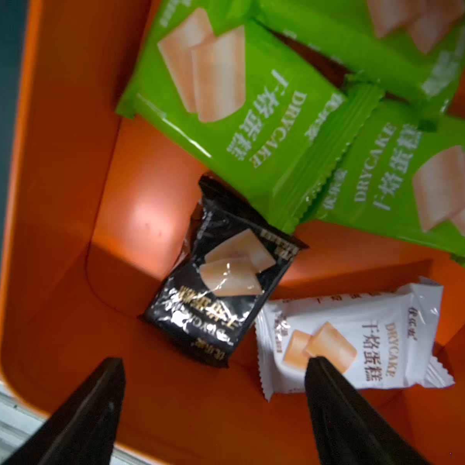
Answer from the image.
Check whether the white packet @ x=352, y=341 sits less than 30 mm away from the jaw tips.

no

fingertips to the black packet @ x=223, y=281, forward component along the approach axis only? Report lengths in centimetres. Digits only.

2.8

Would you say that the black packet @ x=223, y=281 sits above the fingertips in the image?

yes

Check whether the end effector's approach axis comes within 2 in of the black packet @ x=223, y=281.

yes

